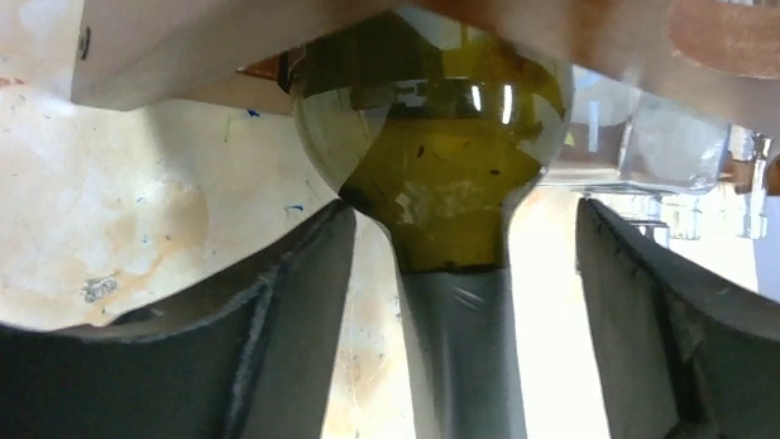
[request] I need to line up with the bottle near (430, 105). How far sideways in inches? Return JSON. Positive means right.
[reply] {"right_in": -0.3}
